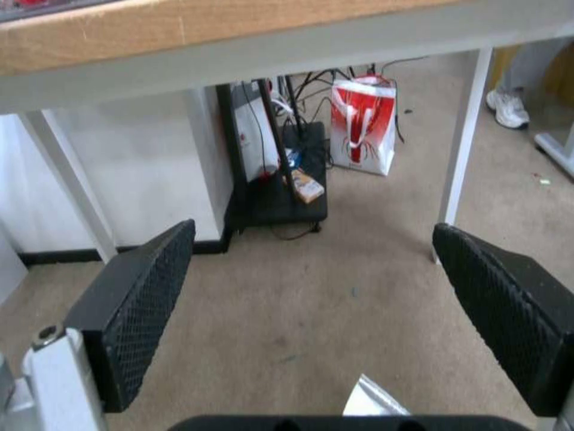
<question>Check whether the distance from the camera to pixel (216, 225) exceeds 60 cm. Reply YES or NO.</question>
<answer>YES</answer>
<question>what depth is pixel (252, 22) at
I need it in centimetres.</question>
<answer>15.9 cm</answer>
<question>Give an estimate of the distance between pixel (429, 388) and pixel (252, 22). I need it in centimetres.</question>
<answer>77.8 cm</answer>
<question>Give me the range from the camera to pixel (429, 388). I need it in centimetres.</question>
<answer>71.5 cm</answer>
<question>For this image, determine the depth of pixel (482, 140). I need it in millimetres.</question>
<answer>1437 mm</answer>
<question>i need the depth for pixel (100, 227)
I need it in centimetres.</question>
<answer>105.7 cm</answer>
